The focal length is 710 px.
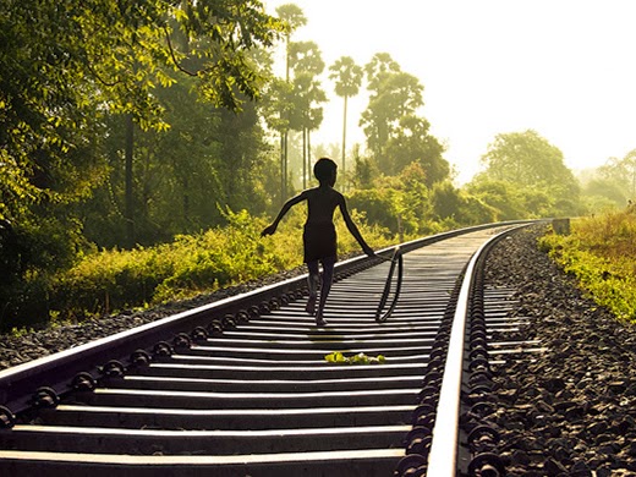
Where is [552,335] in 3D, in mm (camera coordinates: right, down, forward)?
(2001, 831, 6063)

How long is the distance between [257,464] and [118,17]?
234 inches

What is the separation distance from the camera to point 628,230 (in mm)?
19794

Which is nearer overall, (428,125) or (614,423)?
(614,423)

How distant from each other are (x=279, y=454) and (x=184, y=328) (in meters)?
3.00

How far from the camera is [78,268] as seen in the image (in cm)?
2004

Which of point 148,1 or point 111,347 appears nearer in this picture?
point 111,347

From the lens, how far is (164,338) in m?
5.25

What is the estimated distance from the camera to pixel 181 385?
4053mm

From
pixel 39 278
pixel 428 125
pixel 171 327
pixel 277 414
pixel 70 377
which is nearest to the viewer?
pixel 277 414

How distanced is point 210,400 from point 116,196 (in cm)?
3651

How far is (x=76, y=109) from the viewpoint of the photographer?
479 inches

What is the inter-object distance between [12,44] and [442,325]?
199 inches

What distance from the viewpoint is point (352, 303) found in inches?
329

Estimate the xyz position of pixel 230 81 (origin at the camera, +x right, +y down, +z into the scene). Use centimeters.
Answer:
(-112, -201, 900)

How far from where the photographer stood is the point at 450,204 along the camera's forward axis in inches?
1964

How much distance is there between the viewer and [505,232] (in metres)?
26.5

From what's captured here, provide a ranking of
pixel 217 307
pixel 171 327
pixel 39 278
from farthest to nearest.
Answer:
pixel 39 278 > pixel 217 307 > pixel 171 327

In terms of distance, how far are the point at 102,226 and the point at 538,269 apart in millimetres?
27707

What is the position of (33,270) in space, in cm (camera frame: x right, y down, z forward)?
(-728, 83, 1794)

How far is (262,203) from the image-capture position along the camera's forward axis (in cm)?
4994

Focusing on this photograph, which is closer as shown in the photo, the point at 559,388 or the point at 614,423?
the point at 614,423

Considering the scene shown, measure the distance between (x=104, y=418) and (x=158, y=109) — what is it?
22.6ft
